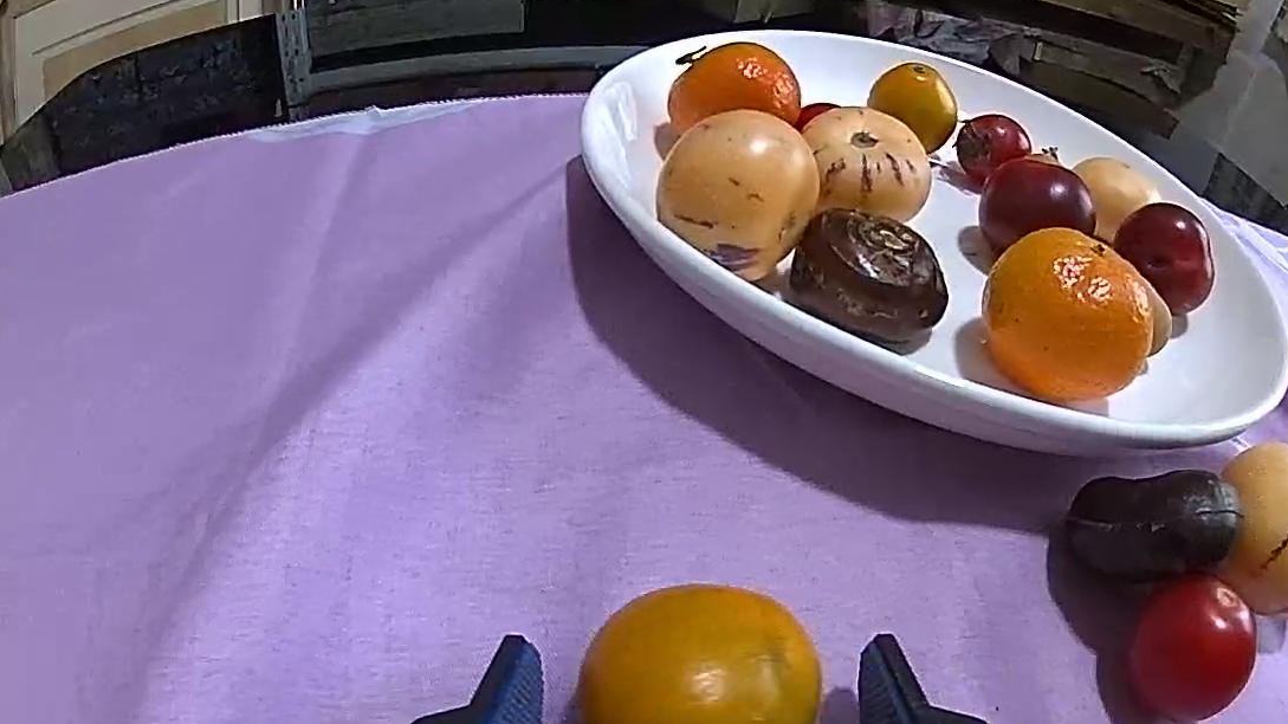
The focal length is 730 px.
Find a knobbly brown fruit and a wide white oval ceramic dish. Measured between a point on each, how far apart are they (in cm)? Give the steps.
Knobbly brown fruit: pixel (869, 275), depth: about 17.5 cm
Wide white oval ceramic dish: pixel (1218, 382), depth: about 19.1 cm
Gap in the image plane: about 12.7 cm
Depth gap = 19.1 - 17.5 = 1.6 cm
Total distance = sqrt(gap in the image plane^2 + depth gap^2) = sqrt(12.7^2 + 1.6^2) = 12.8 cm
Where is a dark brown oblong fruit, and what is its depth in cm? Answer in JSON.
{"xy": [1153, 524], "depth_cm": 12.9}
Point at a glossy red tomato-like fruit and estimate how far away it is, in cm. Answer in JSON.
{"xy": [1190, 648], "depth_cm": 12.0}
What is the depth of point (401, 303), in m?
0.184
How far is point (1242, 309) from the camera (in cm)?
21.0
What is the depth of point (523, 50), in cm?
111.0
